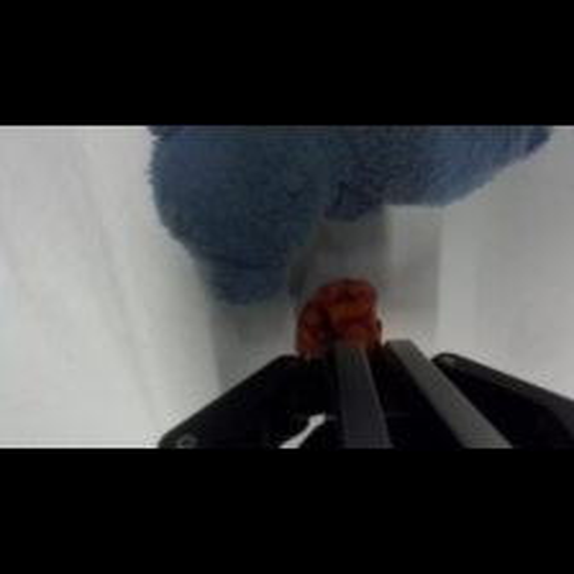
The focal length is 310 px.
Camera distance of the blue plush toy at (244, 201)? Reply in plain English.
Relative to the camera, the blue plush toy at (244, 201) sits at a depth of 9.4 cm.

